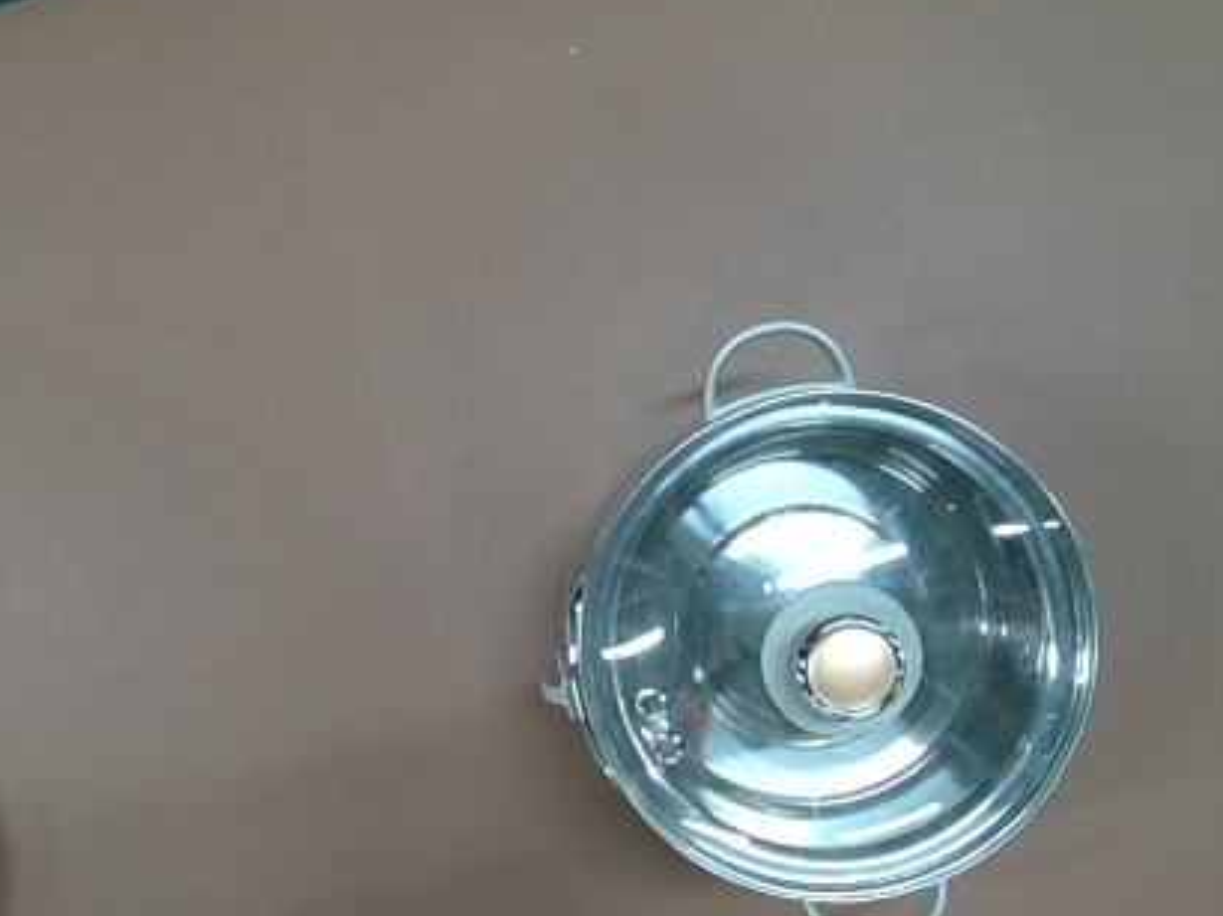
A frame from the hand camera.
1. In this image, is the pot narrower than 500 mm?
yes
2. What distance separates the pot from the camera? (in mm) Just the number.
491
